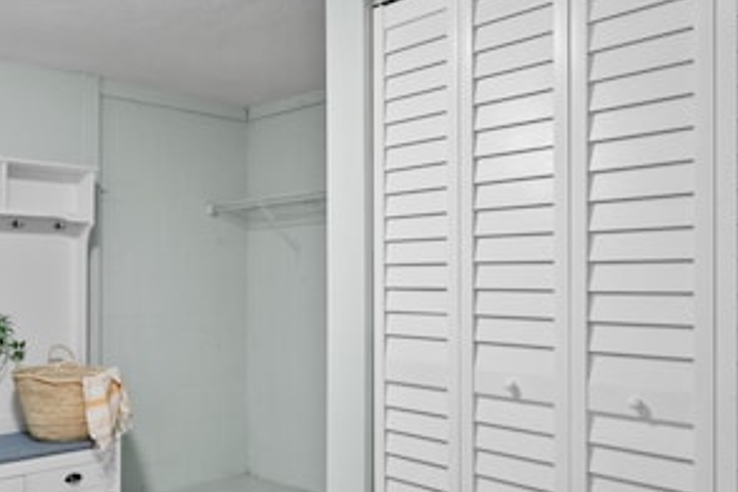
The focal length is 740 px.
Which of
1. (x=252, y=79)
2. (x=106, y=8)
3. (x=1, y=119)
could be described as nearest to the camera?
(x=106, y=8)

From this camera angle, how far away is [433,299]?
7.03 feet

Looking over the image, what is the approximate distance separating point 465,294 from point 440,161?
376 mm

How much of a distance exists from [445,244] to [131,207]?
2330mm

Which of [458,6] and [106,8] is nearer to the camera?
[458,6]

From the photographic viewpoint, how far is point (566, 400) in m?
1.88

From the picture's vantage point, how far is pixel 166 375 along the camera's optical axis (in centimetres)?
403

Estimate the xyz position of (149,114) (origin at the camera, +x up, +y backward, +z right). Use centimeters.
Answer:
(72, -398, -122)

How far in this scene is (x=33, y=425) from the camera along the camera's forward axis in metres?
3.00

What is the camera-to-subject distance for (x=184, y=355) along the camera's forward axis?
4125 millimetres

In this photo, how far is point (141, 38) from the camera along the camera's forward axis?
3.14 meters

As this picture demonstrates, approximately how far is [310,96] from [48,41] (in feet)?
4.96

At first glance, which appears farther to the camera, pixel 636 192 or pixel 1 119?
pixel 1 119

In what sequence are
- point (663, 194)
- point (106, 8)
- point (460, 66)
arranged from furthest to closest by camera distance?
1. point (106, 8)
2. point (460, 66)
3. point (663, 194)

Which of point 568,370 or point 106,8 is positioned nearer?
point 568,370

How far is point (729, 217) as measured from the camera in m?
1.67

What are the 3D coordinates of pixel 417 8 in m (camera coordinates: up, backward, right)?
(0.67, -2.22, 0.12)

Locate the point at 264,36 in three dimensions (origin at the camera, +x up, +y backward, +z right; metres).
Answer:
(0.90, -3.20, -0.46)

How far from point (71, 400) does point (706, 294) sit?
95.3 inches

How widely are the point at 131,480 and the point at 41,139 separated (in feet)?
6.14

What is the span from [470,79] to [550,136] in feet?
0.95

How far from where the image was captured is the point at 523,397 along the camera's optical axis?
76.9 inches

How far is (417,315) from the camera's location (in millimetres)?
2178
